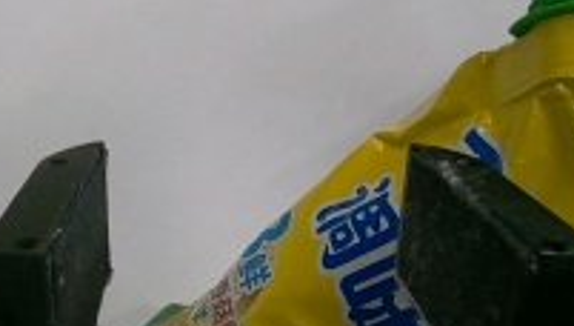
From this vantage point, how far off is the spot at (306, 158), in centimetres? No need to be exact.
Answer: approx. 33 centimetres
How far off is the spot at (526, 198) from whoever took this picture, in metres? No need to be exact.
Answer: approx. 0.09 metres
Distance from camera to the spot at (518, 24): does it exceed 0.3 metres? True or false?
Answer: false
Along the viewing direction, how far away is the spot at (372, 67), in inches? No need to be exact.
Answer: approx. 16 inches
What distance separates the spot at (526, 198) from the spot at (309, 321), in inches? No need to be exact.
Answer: approx. 3 inches
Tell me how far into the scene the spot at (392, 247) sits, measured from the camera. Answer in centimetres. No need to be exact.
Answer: approx. 14 centimetres
